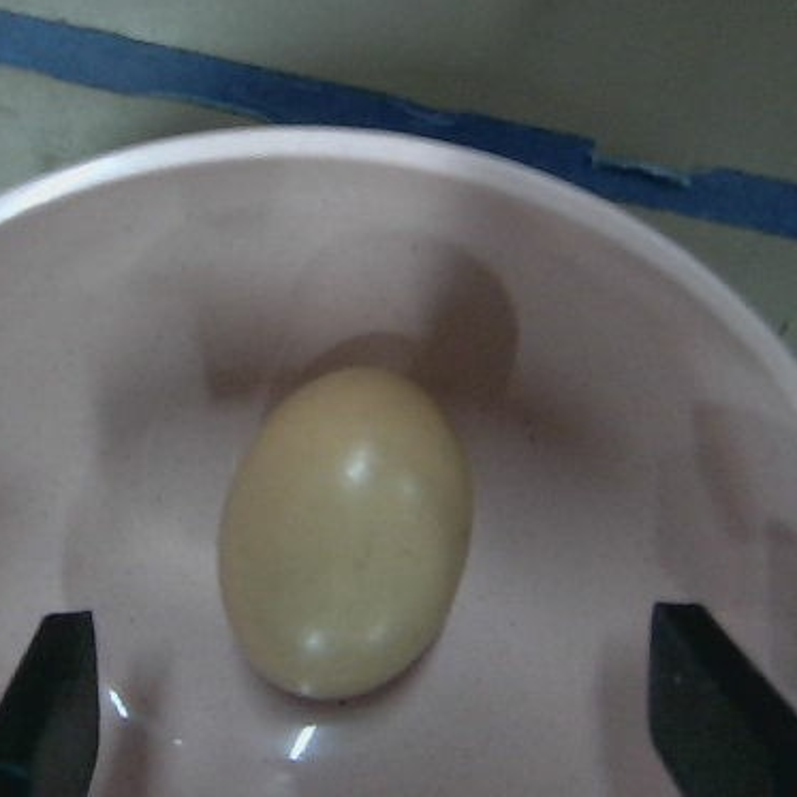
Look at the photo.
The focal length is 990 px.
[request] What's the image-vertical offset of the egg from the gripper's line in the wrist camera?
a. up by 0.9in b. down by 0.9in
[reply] a
